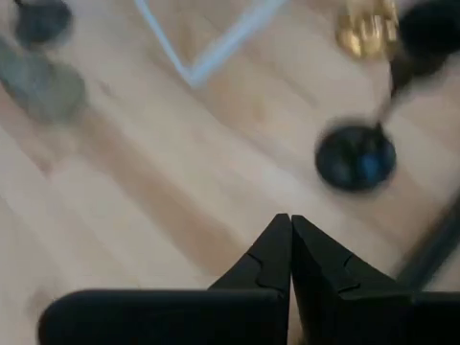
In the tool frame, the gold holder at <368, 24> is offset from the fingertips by 92 millimetres to the right, 86 millimetres up and 232 millimetres forward.
